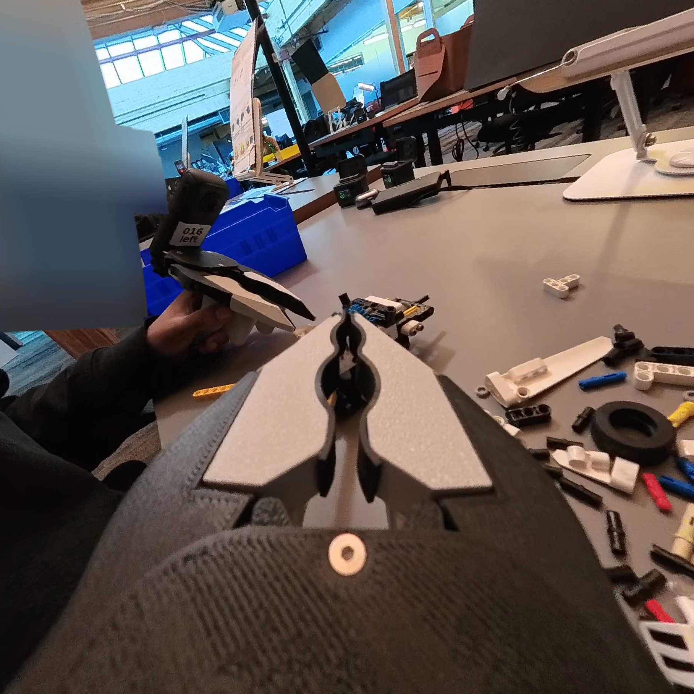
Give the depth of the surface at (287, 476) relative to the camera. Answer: It's roughly 66 mm from the lens.
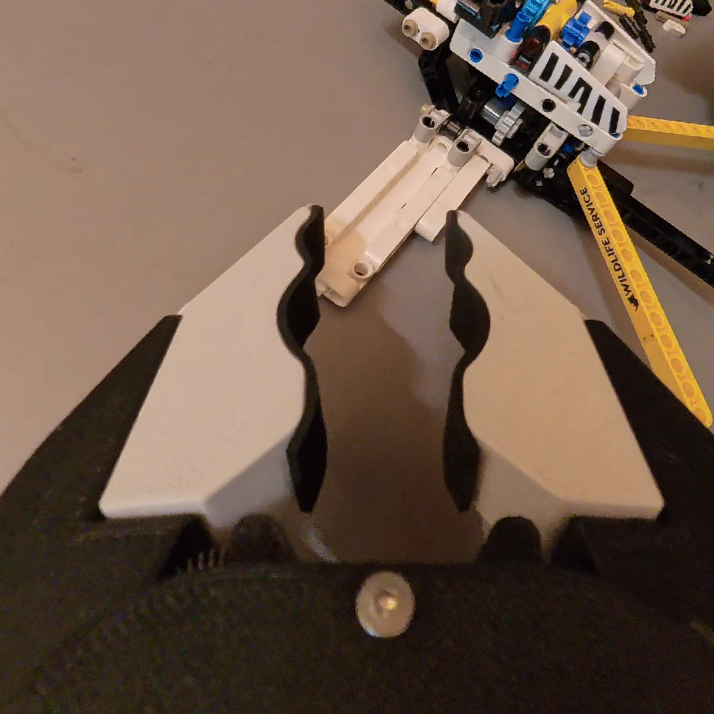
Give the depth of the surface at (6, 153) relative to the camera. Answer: It's roughly 140 mm from the lens.
